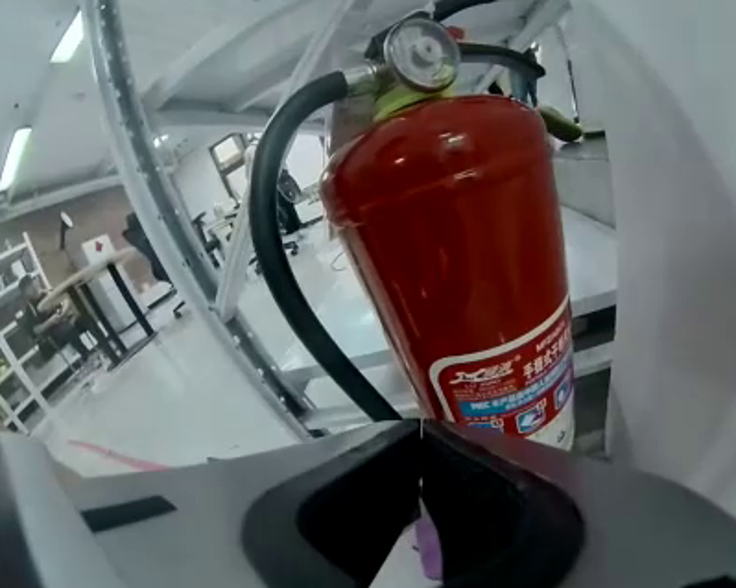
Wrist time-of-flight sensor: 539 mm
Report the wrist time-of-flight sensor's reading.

539 mm

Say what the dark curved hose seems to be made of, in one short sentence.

The hose seems to be made of black rubber.

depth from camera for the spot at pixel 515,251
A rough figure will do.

approximately 10 cm

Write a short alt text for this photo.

Red fire extinguisher seen above a gripper's jaws

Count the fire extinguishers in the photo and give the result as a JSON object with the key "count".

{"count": 1}

